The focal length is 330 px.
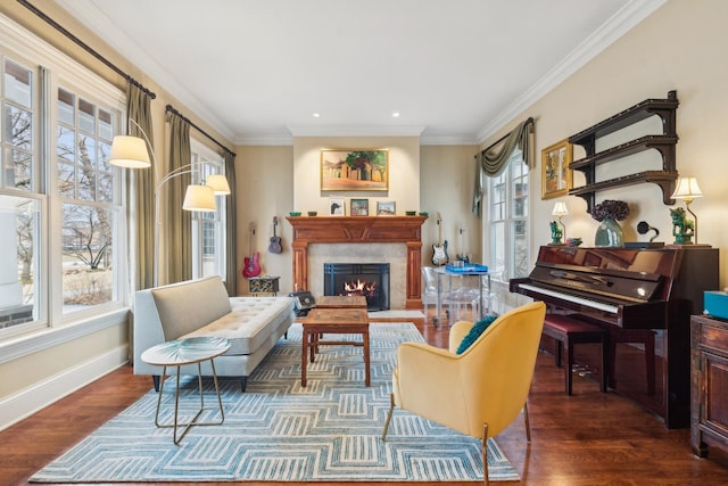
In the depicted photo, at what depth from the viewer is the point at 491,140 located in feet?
18.7

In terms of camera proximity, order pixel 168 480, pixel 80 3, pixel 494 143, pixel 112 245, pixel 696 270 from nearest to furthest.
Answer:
pixel 168 480 < pixel 696 270 < pixel 80 3 < pixel 112 245 < pixel 494 143

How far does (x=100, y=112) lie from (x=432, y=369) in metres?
3.61

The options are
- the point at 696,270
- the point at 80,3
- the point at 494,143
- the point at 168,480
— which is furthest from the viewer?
the point at 494,143

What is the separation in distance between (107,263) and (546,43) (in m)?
4.73

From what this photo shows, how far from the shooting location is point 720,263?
2156 millimetres

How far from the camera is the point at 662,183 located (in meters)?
2.45

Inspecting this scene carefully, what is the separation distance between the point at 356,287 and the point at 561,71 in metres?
4.09

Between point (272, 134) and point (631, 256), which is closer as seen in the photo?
point (631, 256)

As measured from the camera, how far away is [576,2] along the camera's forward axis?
2697 mm

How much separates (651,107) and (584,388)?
7.14 ft

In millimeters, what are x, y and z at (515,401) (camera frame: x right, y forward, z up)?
(788, 1737, -820)

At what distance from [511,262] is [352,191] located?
2831 millimetres

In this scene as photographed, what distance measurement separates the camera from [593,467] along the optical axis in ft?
5.73

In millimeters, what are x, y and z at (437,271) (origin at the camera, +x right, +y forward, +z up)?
(1031, 4707, -400)

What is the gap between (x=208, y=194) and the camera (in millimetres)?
3332

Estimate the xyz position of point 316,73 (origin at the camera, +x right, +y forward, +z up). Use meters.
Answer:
(-0.54, 3.86, 1.95)

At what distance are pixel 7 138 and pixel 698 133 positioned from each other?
466 centimetres

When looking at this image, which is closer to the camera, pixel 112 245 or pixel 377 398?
pixel 377 398

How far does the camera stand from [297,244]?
5.73 meters

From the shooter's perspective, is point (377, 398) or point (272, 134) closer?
point (377, 398)

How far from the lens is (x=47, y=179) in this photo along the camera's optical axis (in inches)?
98.8

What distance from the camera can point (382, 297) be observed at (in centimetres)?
582
